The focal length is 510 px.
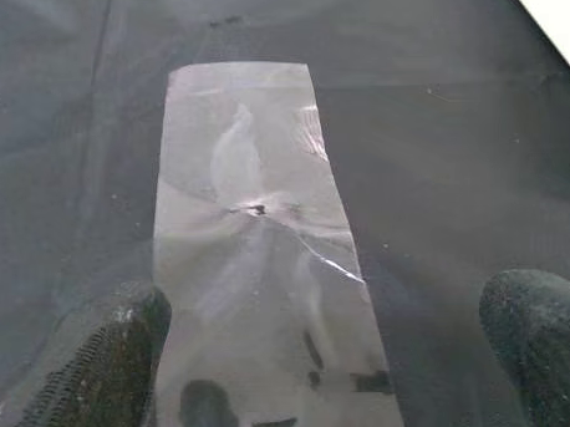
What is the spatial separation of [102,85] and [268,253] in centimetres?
12.3

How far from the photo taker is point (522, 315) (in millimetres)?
84

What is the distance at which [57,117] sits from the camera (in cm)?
20.5

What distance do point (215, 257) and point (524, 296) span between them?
88 mm

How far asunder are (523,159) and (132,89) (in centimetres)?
15.9

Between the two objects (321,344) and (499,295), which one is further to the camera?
(321,344)

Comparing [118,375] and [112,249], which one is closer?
[118,375]

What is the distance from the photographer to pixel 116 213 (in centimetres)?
17.0

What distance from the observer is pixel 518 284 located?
0.089m

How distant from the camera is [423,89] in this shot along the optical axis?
207mm

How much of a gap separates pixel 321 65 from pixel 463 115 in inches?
2.53

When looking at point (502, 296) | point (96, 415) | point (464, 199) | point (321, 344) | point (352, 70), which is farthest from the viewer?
point (352, 70)

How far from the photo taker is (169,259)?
0.493ft

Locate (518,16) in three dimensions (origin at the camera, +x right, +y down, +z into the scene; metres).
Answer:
(0.110, -0.093, 0.237)

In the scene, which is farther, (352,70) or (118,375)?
(352,70)

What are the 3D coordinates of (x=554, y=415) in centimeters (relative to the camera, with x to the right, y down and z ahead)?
(4.2, 3.1, 7.6)

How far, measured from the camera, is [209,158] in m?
0.177

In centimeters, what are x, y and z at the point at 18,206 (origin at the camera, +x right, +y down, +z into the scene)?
(-9.3, -0.3, 17.5)

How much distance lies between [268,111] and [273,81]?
0.022 metres

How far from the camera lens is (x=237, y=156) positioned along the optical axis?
0.177 metres

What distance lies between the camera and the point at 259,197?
0.532 ft

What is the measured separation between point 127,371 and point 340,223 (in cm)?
9.2

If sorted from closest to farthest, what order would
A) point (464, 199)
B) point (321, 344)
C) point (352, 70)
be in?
point (321, 344), point (464, 199), point (352, 70)
